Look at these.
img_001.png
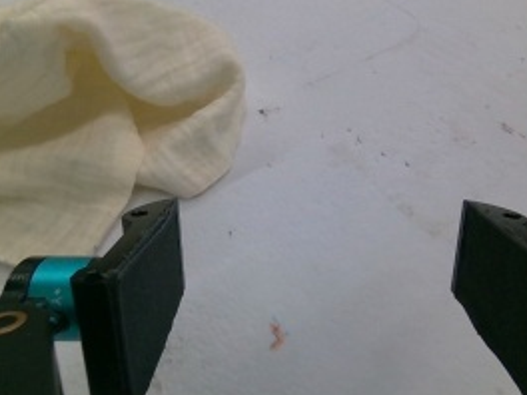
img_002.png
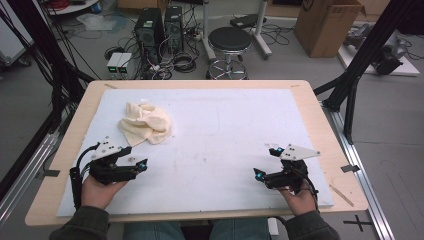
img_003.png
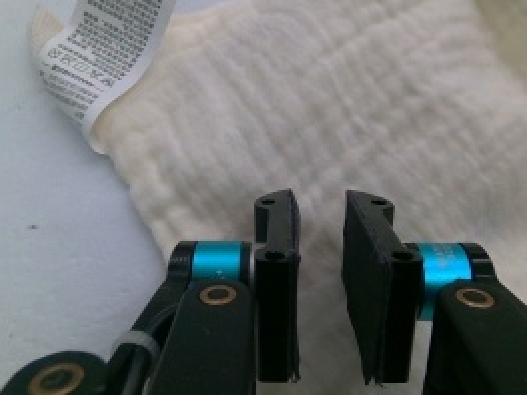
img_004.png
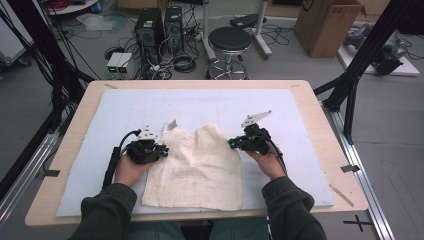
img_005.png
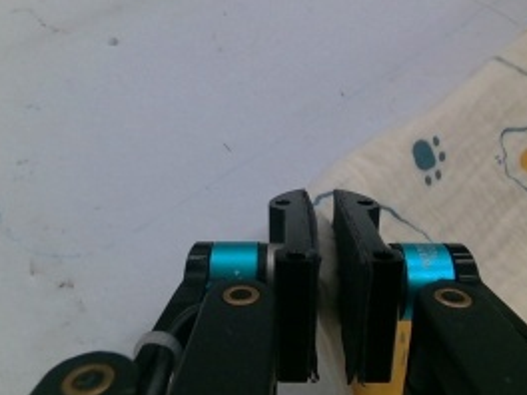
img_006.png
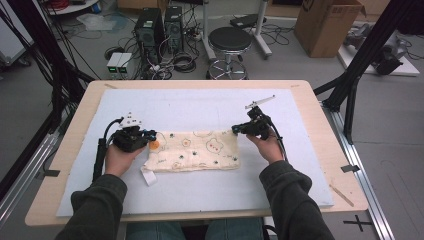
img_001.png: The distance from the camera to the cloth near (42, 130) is 8 inches.
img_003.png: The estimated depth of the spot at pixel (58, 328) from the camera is 4 inches.
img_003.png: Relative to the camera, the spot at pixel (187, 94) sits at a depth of 5 inches.
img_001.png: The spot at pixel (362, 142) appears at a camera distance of 10 inches.
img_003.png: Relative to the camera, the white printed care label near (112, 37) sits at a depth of 5 inches.
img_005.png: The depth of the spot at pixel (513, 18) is 10 inches.
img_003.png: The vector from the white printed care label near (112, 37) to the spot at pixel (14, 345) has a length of 3 inches.
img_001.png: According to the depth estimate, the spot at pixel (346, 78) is 11 inches from the camera.
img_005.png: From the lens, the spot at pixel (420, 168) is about 6 inches away.
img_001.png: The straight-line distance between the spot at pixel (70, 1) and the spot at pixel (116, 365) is 6 inches.
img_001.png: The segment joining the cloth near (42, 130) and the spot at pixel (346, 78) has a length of 7 inches.
